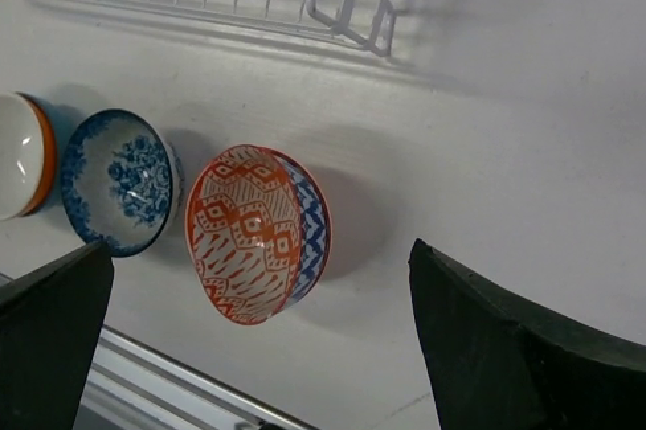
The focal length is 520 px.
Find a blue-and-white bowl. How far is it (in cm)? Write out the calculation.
Position in the image: (121, 172)
Edges: (72, 138), (163, 229)
Span in pixels = sqrt((163 - 72)^2 + (229 - 138)^2) = 129 px
True span: about 10.8 cm
Distance = focal length * true span / span in pixels = 520 * 10.8 / 129 = 43.5 cm
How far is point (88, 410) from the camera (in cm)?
52.4
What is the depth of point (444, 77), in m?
0.350
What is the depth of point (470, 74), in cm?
34.3
